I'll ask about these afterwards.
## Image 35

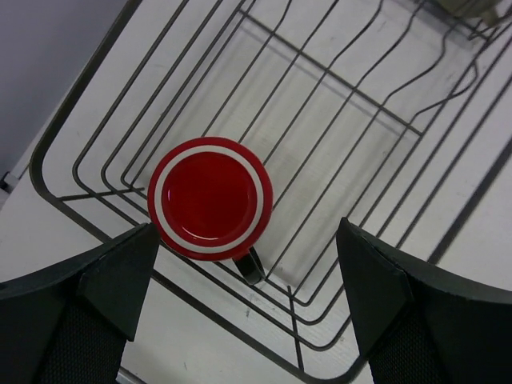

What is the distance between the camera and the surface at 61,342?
7.9 cm
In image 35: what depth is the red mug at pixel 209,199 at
19.8 cm
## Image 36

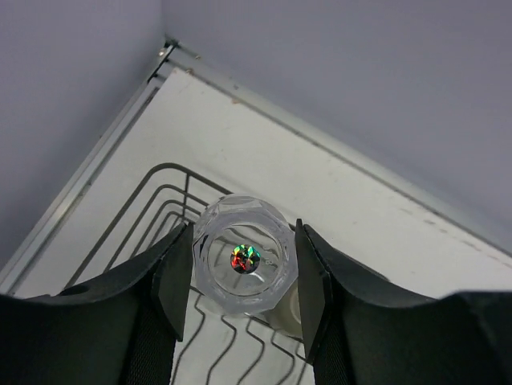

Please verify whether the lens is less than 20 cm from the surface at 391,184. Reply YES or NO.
NO
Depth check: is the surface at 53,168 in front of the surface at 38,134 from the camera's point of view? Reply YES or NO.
NO
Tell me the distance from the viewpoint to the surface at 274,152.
42.0 cm
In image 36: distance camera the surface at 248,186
39.6 cm
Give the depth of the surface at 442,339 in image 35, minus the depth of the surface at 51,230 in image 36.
-26.8 cm
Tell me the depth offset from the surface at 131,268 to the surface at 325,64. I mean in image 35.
18.7 cm
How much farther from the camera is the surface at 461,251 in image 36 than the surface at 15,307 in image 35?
38.3 cm
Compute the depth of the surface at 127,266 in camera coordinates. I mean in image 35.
11.6 cm
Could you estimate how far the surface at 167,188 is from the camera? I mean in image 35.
19.8 cm
